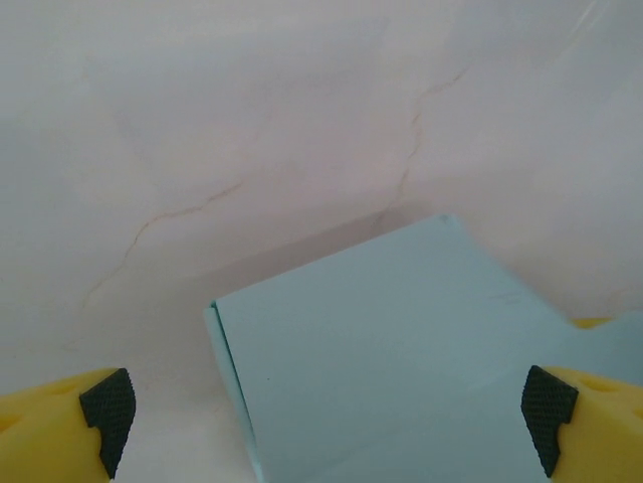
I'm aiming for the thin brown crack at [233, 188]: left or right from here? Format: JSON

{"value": "left"}

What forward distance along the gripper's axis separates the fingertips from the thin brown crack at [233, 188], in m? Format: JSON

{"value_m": 0.201}

